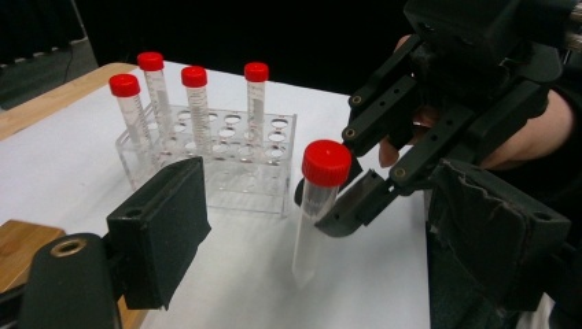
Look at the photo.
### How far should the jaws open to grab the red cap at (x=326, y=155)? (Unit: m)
0.019 m

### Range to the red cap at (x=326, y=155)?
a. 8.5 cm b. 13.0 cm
b. 13.0 cm

